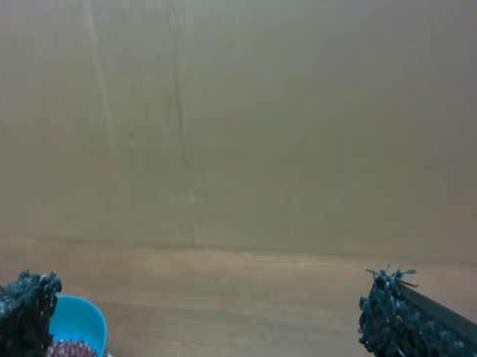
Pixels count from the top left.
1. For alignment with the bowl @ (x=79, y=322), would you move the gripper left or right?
left
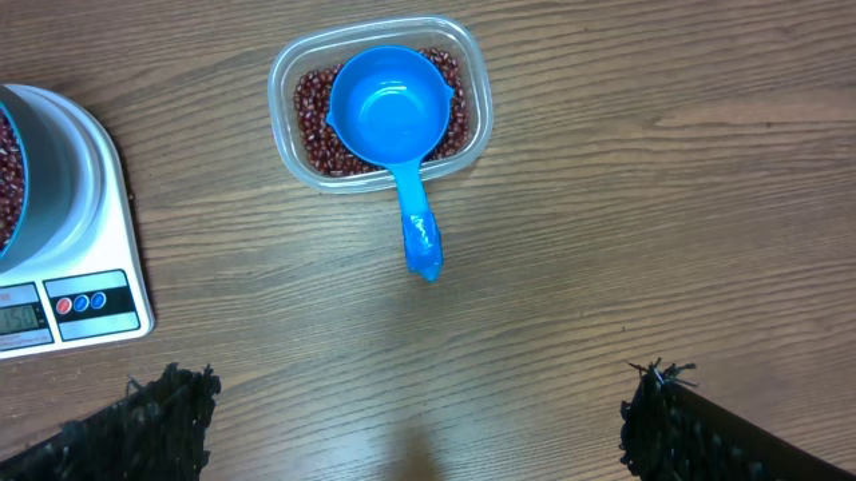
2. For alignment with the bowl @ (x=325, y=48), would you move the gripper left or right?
left
